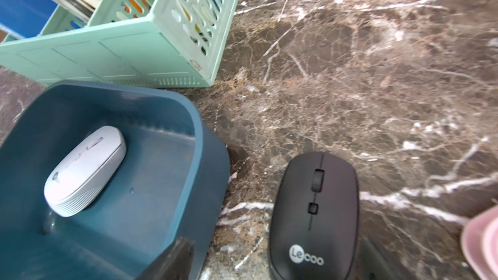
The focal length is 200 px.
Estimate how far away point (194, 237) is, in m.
0.14
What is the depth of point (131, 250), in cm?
19.4
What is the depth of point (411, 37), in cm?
18.6
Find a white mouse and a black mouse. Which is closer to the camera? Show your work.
White mouse: pixel (80, 176), depth ≈ 21.6 cm
Black mouse: pixel (315, 214), depth ≈ 13.2 cm
Compare the depths: 13.2 < 21.6
Answer: black mouse
